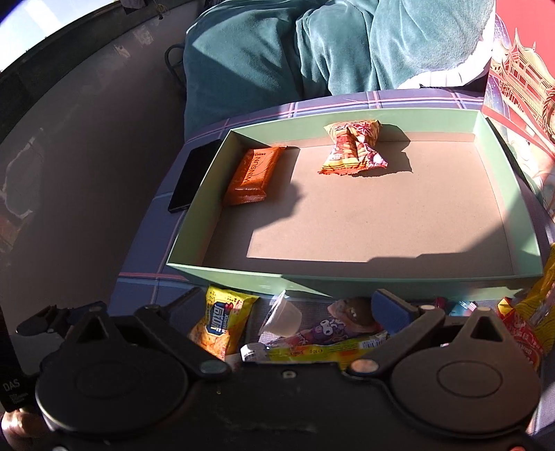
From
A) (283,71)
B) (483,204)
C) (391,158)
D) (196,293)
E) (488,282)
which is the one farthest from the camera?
(283,71)

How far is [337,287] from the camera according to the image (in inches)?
8.23

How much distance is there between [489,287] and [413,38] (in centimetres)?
40.4

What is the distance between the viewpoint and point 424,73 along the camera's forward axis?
36.5 cm

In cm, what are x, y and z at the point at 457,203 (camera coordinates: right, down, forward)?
(19.7, -2.9, 25.3)

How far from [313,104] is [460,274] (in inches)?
15.32

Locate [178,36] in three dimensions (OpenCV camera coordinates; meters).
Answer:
(-0.648, -1.131, 1.104)

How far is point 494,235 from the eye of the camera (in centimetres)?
21.6

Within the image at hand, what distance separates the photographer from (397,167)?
12.13 inches

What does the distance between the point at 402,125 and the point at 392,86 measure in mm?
201

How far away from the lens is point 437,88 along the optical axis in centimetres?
37.4

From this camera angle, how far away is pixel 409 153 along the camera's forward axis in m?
0.32

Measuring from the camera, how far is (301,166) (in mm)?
362

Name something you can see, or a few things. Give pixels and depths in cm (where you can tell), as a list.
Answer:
- red patterned box (520, 87)
- orange Winsun bar (253, 175): 34.8 cm
- black phone (194, 175): 43.2 cm
- green box (222, 271): 23.5 cm
- yellow packet (222, 321): 24.8 cm
- purple-yellow stick (323, 342): 21.4 cm

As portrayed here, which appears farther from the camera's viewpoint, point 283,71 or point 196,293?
point 283,71

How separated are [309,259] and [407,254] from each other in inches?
4.15

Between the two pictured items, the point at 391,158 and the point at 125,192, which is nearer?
the point at 391,158

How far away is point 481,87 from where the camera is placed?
1.060 feet
